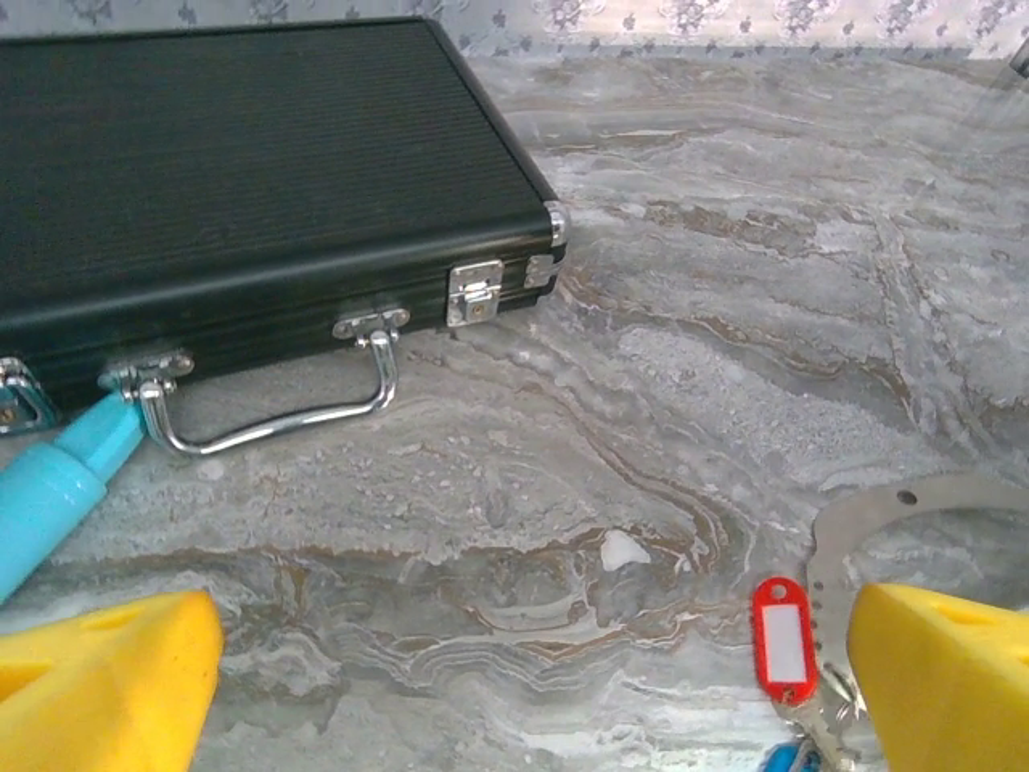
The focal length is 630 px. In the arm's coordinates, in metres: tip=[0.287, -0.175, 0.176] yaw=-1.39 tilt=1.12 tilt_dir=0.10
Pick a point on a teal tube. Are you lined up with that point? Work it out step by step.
Teal tube: pixel (57, 484)
Where the gripper would land if lowered vertically: (454, 768)
Gap right in the image ≈ -0.154 m
Gap up in the image ≈ 0.083 m
Image right, in the arm's axes = (cos(yaw), sin(yaw)) = (cos(-1.39), sin(-1.39)) = (0.180, -0.984)
Image up, in the arm's axes = (-sin(yaw), cos(yaw)) = (0.984, 0.180)
Move = gap right * image right + gap up * image up = -0.154 * (0.180, -0.984) + 0.083 * (0.984, 0.180) = (0.054, 0.166) m
New position = tip + move = (0.287, -0.175) + (0.054, 0.166) = (0.341, -0.009) m
Distance to move = sqrt(0.054^2 + 0.166^2) = 0.175 m
Lined up (within 0.02 m)? 0.175 >= 0.02, so no
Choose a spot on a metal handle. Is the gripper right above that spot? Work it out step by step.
Metal handle: pixel (275, 422)
Where the gripper would land if lowered vertically: (454, 768)
Gap right in the image ≈ -0.087 m
Gap up in the image ≈ 0.128 m
Image right, in the arm's axes = (cos(yaw), sin(yaw)) = (cos(-1.39), sin(-1.39)) = (0.180, -0.984)
Image up, in the arm's axes = (-sin(yaw), cos(yaw)) = (0.984, 0.180)
Move = gap right * image right + gap up * image up = -0.087 * (0.180, -0.984) + 0.128 * (0.984, 0.180) = (0.110, 0.109) m
New position = tip + move = (0.287, -0.175) + (0.110, 0.109) = (0.397, -0.066) m
Distance to move = sqrt(0.110^2 + 0.109^2) = 0.155 m
Lined up (within 0.02 m)? 0.155 >= 0.02, so no
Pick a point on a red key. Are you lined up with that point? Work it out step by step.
Red key: pixel (782, 639)
Where the gripper would land if lowered vertically: (454, 768)
Gap right in the image ≈ 0.133 m
Gap up in the image ≈ 0.050 m
Image right, in the arm's axes = (cos(yaw), sin(yaw)) = (cos(-1.39), sin(-1.39)) = (0.180, -0.984)
Image up, in the arm's axes = (-sin(yaw), cos(yaw)) = (0.984, 0.180)
Move = gap right * image right + gap up * image up = 0.133 * (0.180, -0.984) + 0.050 * (0.984, 0.180) = (0.073, -0.122) m
New position = tip + move = (0.287, -0.175) + (0.073, -0.122) = (0.360, -0.297) m
Distance to move = sqrt(0.073^2 + (-0.122)^2) = 0.142 m
Lined up (within 0.02 m)? 0.142 >= 0.02, so no
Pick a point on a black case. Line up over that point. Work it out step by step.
Black case: pixel (240, 176)
Where the gripper would land if lowered vertically: (454, 768)
Gap right in the image ≈ -0.117 m
Gap up in the image ≈ 0.220 m
Image right, in the arm's axes = (cos(yaw), sin(yaw)) = (cos(-1.39), sin(-1.39)) = (0.180, -0.984)
Image up, in the arm's axes = (-sin(yaw), cos(yaw)) = (0.984, 0.180)
Move = gap right * image right + gap up * image up = -0.117 * (0.180, -0.984) + 0.220 * (0.984, 0.180) = (0.195, 0.155) m
New position = tip + move = (0.287, -0.175) + (0.195, 0.155) = (0.482, -0.020) m
Distance to move = sqrt(0.195^2 + 0.155^2) = 0.249 m
Lined up before the move (within 0.02 m)? 0.249 >= 0.02, so no
